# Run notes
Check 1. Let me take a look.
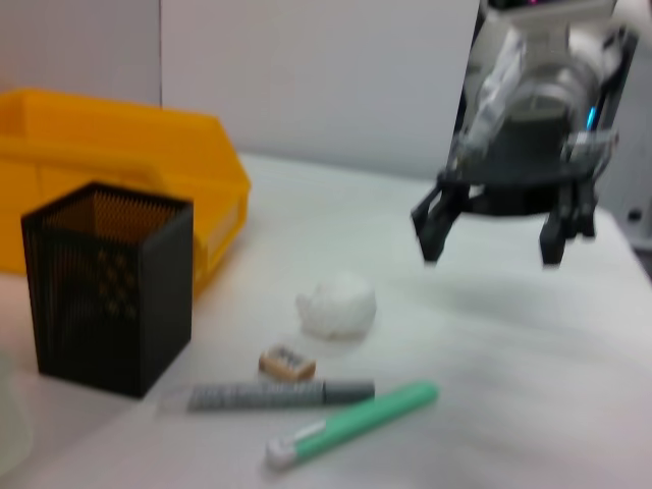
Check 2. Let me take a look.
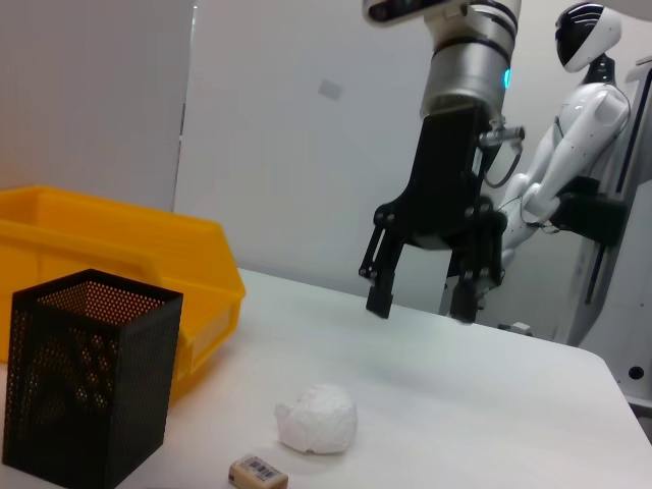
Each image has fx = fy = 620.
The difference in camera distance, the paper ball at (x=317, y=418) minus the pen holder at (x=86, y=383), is 9.4 cm.
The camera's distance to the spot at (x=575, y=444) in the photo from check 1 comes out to 38.2 cm.
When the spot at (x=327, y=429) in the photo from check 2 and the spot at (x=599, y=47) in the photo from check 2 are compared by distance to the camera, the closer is the spot at (x=327, y=429) in the photo from check 2.
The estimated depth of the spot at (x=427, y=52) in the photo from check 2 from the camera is 79.5 cm.
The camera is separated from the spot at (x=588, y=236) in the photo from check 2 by 206.0 cm.
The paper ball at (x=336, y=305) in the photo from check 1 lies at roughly 45.6 cm from the camera.
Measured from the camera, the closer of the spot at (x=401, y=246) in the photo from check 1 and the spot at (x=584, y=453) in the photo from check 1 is the spot at (x=584, y=453) in the photo from check 1.
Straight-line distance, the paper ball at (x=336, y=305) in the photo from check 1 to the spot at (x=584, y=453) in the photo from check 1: 18.6 cm.
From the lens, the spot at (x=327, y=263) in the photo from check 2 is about 87.8 cm away.
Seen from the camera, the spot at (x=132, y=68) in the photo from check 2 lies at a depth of 71.7 cm.
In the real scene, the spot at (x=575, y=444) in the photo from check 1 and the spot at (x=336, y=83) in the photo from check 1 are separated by 57.1 cm, point to point.
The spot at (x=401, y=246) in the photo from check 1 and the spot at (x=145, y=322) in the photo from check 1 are 32.3 cm apart.
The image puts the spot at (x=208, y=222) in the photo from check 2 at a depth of 56.6 cm.
